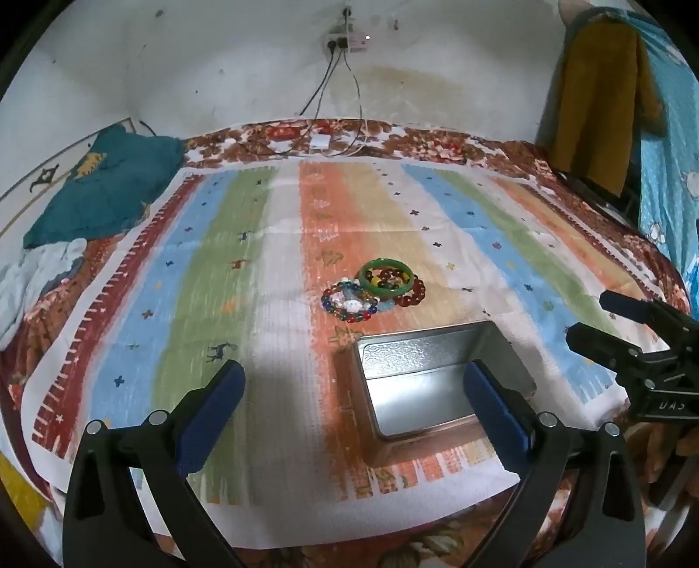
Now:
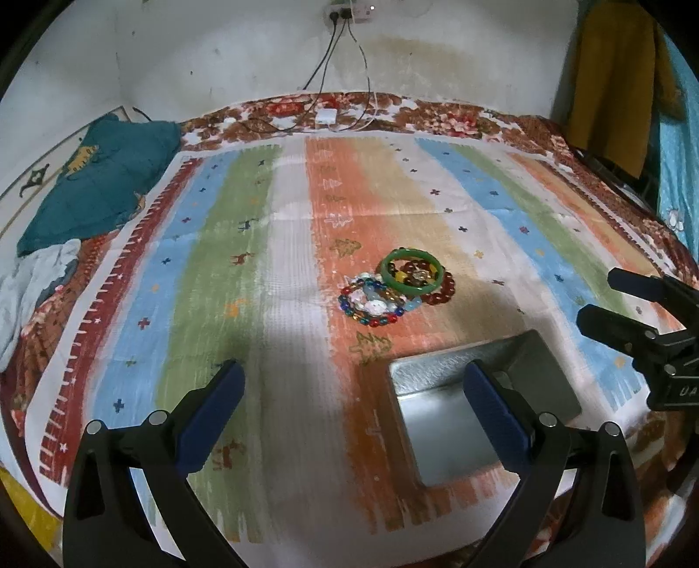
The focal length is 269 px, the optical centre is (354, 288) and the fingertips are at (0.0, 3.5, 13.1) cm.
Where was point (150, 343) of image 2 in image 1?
[152, 331]
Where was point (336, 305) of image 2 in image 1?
[318, 304]
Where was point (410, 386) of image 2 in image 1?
[379, 369]
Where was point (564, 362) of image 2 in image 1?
[527, 356]
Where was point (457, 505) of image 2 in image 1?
[423, 478]
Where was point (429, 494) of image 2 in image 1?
[396, 466]
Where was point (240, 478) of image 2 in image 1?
[225, 446]
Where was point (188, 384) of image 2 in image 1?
[185, 369]
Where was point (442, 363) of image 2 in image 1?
[406, 346]
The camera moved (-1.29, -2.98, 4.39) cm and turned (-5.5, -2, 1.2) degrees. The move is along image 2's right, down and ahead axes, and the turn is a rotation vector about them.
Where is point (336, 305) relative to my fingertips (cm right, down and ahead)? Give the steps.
Match in image 1: (318, 304)
Lens distortion: small
With the camera's turn undone = (318, 304) rotated by (5.5, 2, -1.2) degrees = (328, 279)
Shift in y = 279 - 305 = -26 px
Pixels from centre = 279 - 288 = -9 px
Depth = (focal length * move down - pixels from centre * move ahead) / shift = (269 * (-2.98) - (-9) * 4.39) / (-26) = (-801.62 - (-39.51)) / (-26) = -762.11 / (-26) = 29.3 cm
Right of the camera = (x - centre x) * depth / focal length = (336 - 354) * 29.3 / 269 = -2.0 cm
Down from the camera = (y - centre y) * depth / focal length = (305 - 288) * 29.3 / 269 = 1.9 cm
From the fingertips = (right, down, depth) - fingertips = (-2.0, 1.9, 29.3) - (0.0, 3.5, 13.1) = (-2.0, -1.6, 16.2) cm
If I closed now, would that point be between the fingertips? no
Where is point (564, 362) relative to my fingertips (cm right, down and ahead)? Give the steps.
Match in image 1: (527, 356)
Lens distortion: too large to triangulate
Depth ~ 23.2 cm
Right of the camera ~ 24.3 cm
Down from the camera ~ 8.5 cm
From the fingertips = (right, down, depth) - fingertips = (24.3, 8.5, 23.2) - (0.0, 3.5, 13.1) = (24.3, 5.0, 10.1) cm
If I closed now, would that point be between the fingertips? no
